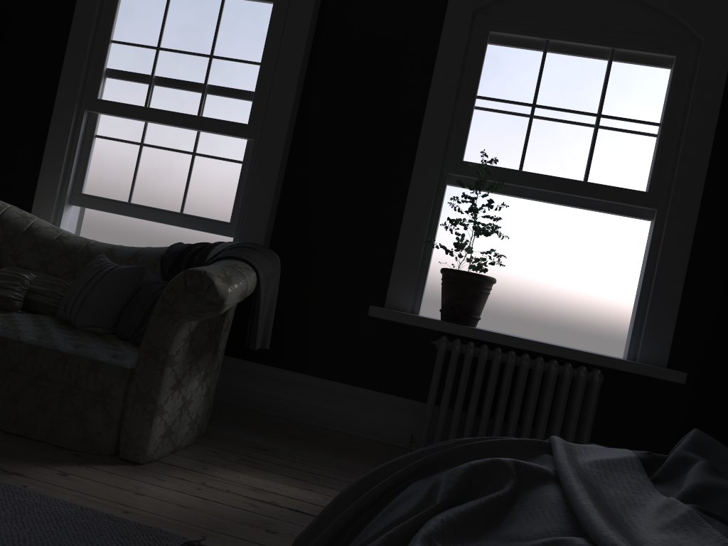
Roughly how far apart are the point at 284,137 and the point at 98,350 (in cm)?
207

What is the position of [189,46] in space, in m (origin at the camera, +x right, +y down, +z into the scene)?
(-1.29, -1.77, 4.66)

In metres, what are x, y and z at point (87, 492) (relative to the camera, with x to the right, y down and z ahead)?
(-1.09, 0.81, 2.47)

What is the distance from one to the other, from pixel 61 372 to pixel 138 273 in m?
0.82

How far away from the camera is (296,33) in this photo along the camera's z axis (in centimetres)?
448

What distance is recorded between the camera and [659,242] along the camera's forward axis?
4.07m

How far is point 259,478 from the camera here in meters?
3.07

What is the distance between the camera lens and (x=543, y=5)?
4253mm

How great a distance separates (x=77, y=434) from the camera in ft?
9.61

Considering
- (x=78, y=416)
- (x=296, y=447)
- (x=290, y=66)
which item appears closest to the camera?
(x=78, y=416)

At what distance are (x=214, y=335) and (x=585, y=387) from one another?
96.7 inches

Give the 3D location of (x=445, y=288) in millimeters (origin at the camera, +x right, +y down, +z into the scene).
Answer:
(531, 22, 4114)

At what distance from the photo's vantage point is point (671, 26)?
13.5 ft

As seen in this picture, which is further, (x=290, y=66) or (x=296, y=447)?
(x=290, y=66)

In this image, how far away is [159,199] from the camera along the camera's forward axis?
471 centimetres

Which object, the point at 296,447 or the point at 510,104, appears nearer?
the point at 296,447

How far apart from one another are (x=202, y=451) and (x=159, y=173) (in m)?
2.32

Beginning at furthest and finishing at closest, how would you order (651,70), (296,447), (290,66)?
(290,66) → (651,70) → (296,447)

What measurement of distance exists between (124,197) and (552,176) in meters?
3.11

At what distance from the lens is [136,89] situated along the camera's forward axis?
4.72 m

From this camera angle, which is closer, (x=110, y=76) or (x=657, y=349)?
(x=657, y=349)

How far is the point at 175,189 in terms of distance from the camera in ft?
15.4

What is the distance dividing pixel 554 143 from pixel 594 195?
0.44m
